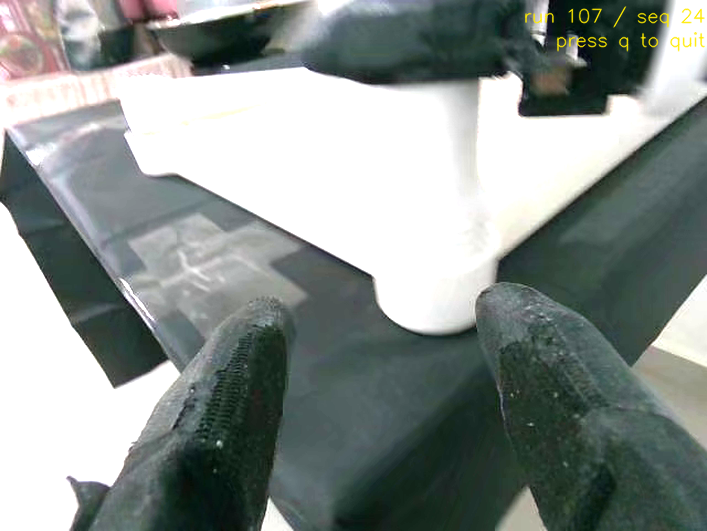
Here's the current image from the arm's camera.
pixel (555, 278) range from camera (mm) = 202
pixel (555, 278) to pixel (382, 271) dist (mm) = 82
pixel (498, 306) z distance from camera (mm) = 88
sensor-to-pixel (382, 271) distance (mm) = 182
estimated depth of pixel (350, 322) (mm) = 197
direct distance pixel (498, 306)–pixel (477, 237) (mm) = 81
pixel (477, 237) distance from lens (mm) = 165
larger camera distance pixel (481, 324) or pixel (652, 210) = pixel (652, 210)
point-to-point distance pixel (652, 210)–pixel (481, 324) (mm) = 203
